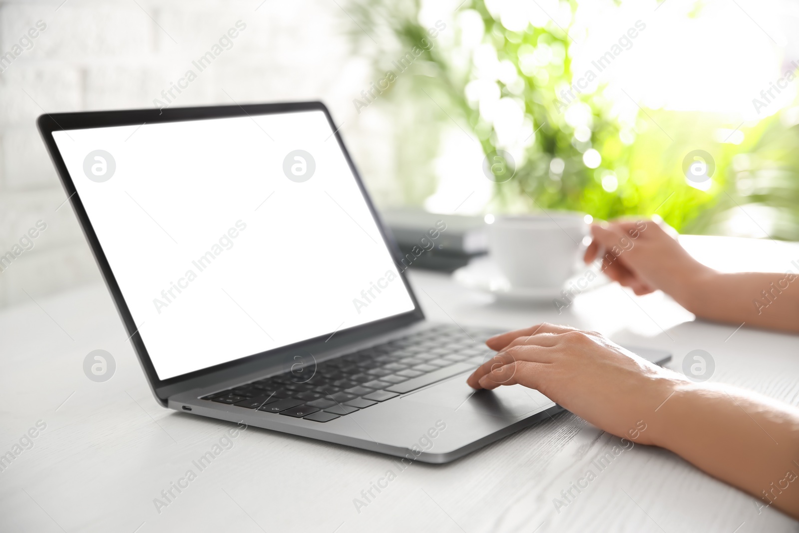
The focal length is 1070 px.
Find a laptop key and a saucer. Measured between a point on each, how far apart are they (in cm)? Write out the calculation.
Laptop key: at (429, 378), depth ≈ 76.5 cm
Saucer: at (508, 292), depth ≈ 101.2 cm
Difference in the image plane ≈ 9.8 cm
Depth difference = 101.2 − 76.5 = 24.7 cm
Straight-line distance = √(difference in the image plane² + depth difference²) = √(9.8² + 24.7²) = 26.6 cm
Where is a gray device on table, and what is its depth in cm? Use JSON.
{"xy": [248, 284], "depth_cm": 81.3}
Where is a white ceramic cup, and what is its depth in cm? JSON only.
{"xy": [538, 248], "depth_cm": 102.9}
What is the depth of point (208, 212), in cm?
81.8
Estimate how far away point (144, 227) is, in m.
0.77
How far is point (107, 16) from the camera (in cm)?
109.1
